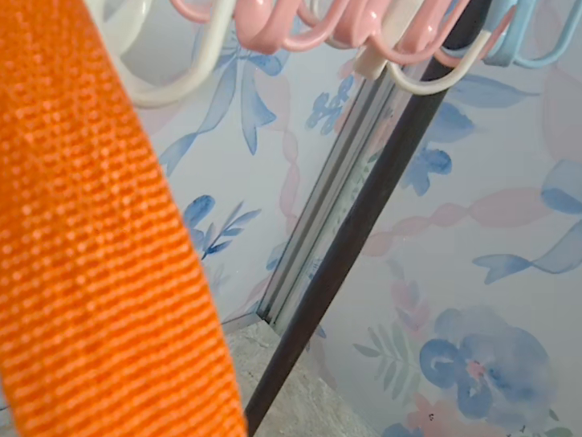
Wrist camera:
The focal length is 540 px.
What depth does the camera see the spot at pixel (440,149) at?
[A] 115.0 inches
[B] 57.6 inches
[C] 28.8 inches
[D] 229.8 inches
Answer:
C
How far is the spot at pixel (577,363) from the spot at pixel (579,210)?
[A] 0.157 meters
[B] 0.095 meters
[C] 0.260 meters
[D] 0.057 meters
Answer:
A
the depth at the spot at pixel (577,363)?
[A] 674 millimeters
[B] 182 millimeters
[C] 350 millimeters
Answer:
A
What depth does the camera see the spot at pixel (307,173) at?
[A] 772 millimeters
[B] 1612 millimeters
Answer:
A
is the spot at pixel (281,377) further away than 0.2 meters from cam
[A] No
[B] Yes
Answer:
B
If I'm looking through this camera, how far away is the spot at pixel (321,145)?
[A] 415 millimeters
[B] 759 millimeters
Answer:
B
